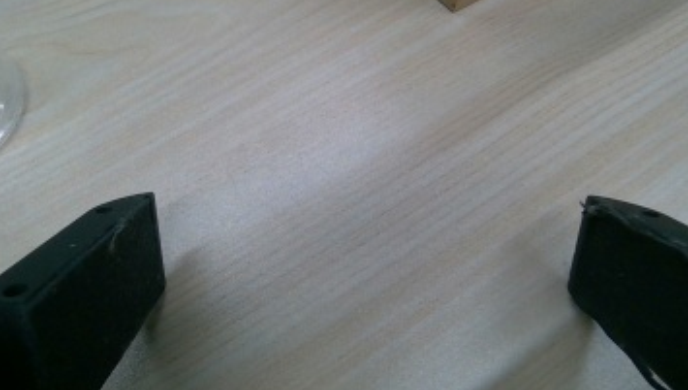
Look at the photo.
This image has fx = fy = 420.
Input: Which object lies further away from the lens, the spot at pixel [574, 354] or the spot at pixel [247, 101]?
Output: The spot at pixel [247, 101] sits farther back.
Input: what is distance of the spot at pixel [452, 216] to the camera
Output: Approximately 10.5 cm.
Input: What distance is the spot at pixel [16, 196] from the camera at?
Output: Looks like 10.4 cm.
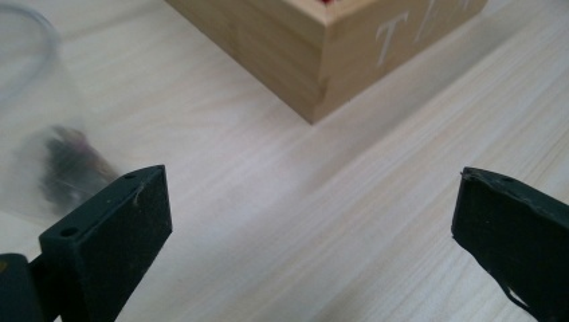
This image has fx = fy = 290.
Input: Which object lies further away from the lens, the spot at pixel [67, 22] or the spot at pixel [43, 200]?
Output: The spot at pixel [67, 22] sits farther back.
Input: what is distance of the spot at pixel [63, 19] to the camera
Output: Approximately 27.4 cm.
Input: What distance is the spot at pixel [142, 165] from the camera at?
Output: Looks like 18.2 cm.
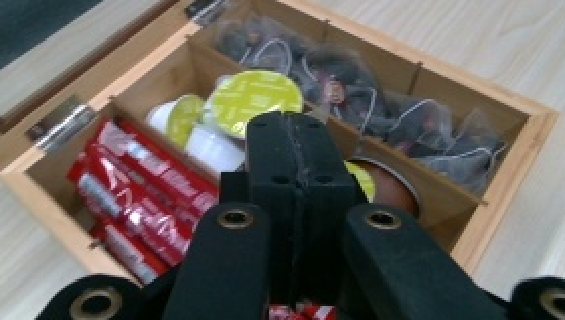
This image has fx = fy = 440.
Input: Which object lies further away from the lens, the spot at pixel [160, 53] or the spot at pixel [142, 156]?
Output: The spot at pixel [160, 53] sits farther back.
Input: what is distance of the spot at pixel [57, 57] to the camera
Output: Approximately 26.2 cm.
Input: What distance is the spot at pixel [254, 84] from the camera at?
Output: Looks like 26.3 cm.
